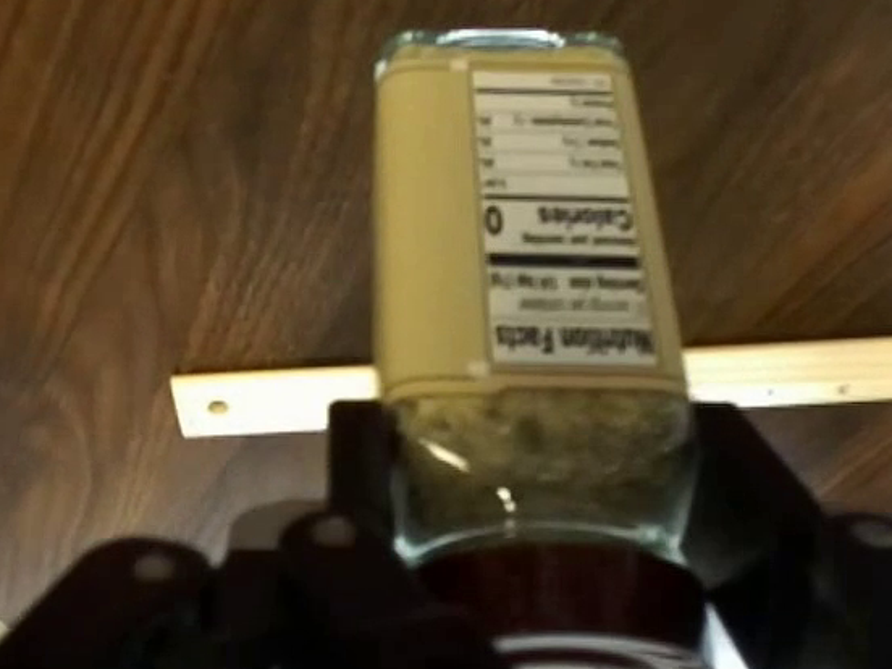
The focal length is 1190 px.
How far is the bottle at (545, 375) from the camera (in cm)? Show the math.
Physical size ≈ 4.0 cm
Edges: (381, 395), (682, 359)
Size in pixels = √((682 − 381)² + (395 − 359)²) = 303 px
Distance from the camera = focal length × physical size ÷ size in pixels = 1190 × 4.0 ÷ 303 = 15.7 cm
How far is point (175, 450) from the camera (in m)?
0.44
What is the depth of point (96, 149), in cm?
34.6
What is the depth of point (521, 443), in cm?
14.9
